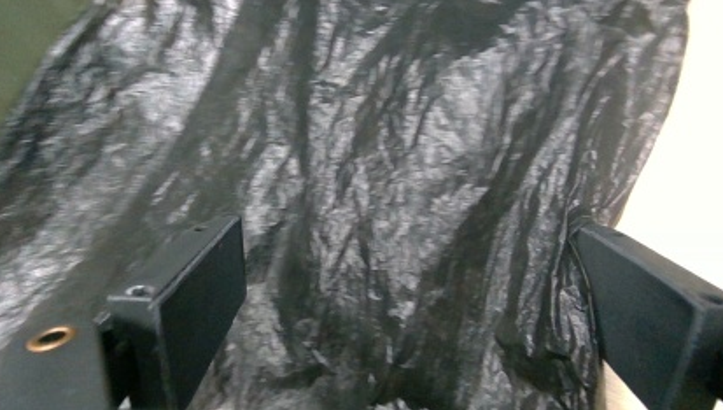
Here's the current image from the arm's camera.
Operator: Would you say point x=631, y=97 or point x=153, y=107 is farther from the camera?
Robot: point x=153, y=107
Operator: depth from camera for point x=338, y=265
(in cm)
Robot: 12
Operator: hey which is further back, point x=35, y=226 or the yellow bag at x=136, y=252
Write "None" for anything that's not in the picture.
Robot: None
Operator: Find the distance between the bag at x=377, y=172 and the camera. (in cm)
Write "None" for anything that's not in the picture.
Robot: 13
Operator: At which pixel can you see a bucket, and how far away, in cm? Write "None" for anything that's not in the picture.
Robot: None
